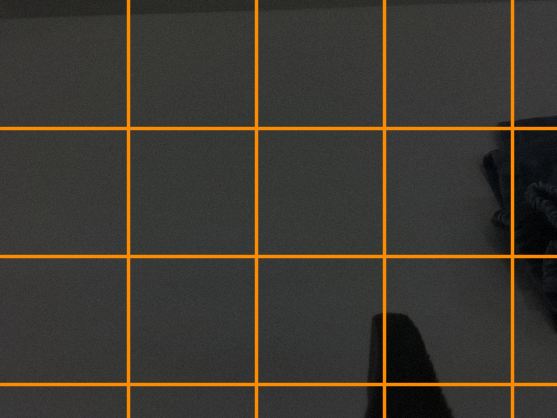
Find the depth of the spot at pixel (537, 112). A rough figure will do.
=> about 0.62 metres
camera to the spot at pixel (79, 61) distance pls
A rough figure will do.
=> about 0.66 metres
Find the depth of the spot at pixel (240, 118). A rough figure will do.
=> about 0.61 metres
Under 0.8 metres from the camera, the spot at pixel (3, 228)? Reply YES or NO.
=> YES
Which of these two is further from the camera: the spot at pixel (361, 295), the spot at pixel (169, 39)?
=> the spot at pixel (169, 39)
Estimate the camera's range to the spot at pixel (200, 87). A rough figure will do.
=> about 0.64 metres
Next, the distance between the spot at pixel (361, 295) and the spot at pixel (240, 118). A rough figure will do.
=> about 0.23 metres
